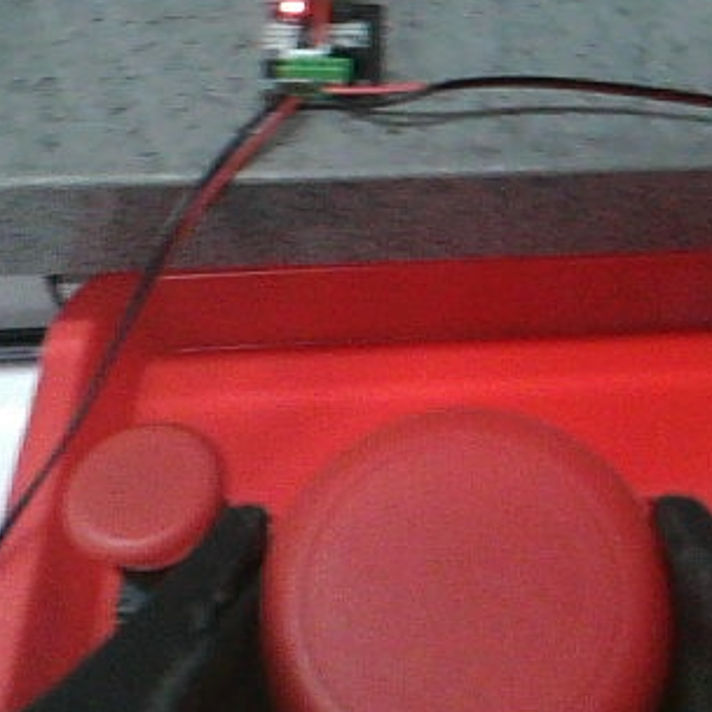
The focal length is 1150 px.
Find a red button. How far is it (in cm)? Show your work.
Position in the image: (467, 617)
Opposite edges: (267, 653), (666, 596)
Size in pixels = √((666 - 267)² + (653 - 596)²) = 403 px
Actual size ≈ 3.3 cm
Depth = focal length · actual size / size in pixels = 1150 · 3.3 / 403 = 9.4 cm
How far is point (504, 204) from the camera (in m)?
0.340
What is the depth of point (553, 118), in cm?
34.5
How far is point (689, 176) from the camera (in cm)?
33.5
